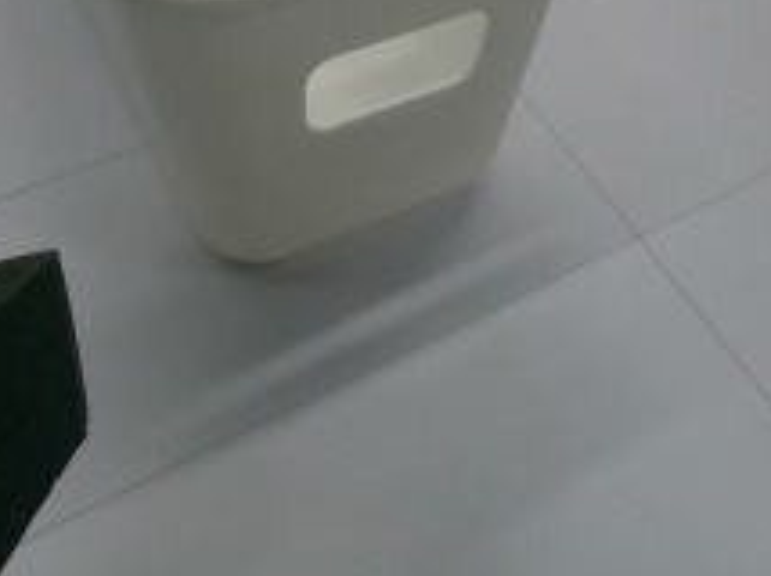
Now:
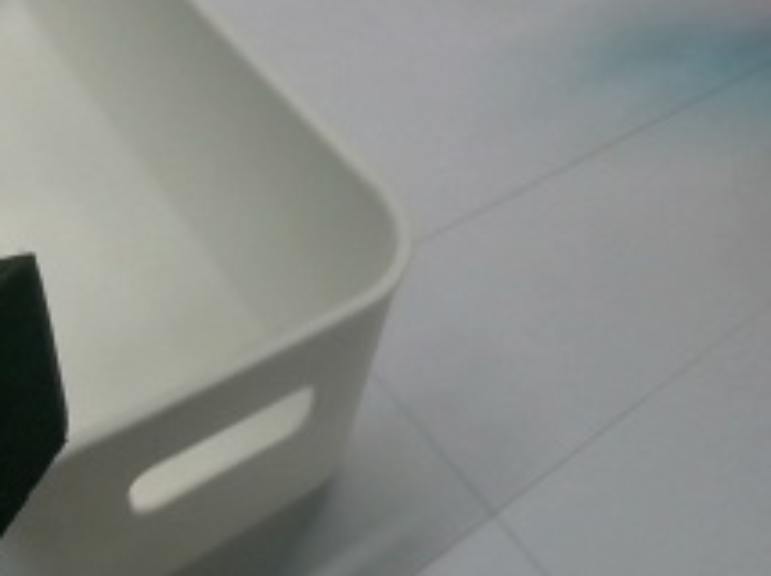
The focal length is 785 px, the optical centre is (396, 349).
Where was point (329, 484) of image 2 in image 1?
[476, 187]
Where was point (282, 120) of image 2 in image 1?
out of view
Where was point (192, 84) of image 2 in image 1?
out of view
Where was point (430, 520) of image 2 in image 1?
[572, 234]
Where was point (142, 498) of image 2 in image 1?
[312, 112]
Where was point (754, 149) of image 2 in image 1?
out of view
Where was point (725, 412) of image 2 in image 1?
out of view
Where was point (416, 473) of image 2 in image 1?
[561, 192]
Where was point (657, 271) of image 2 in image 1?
out of view
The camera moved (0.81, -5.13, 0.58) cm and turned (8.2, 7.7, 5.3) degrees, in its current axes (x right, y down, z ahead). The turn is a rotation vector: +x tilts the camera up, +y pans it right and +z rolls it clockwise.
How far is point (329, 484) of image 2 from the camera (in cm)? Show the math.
Same point in image 1: (476, 187)
Lens distortion: small
Without the rotation = (476, 187) rotated by (-8.2, -7.7, -5.3) degrees = (360, 300)
Disparity in y = 300 - 484 = -184 px
Pixels from centre = 300 - 349 = -49 px
Depth = (focal length * move down - pixels from centre * move ahead) / disparity = (785 * (-5.13) - (-49) * 0.58) / (-184) = (-4027.05 - (-28.42)) / (-184) = -3998.63 / (-184) = 21.7 cm
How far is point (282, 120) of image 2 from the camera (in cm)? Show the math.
Same point in image 1: out of view, so can't triangulate
Depth by eye: about 17.5 cm
